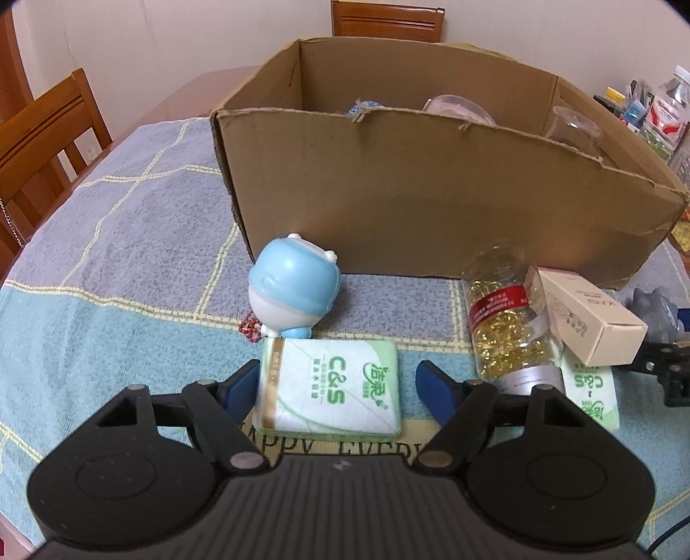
The physical width of the green-and-white tissue packet at column 327, row 390 comes out to 6.0cm.
